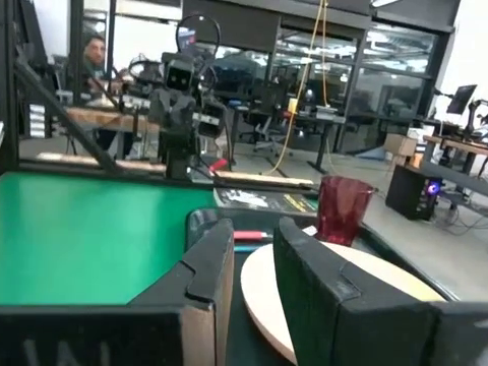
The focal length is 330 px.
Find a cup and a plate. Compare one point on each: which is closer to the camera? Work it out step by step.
Cup: at (344, 207), depth ≈ 53.5 cm
Plate: at (263, 293), depth ≈ 37.7 cm
Compare the depths: 37.7 < 53.5
Answer: plate
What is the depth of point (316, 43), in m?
4.82
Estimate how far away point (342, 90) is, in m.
5.02
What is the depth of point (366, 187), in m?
0.56
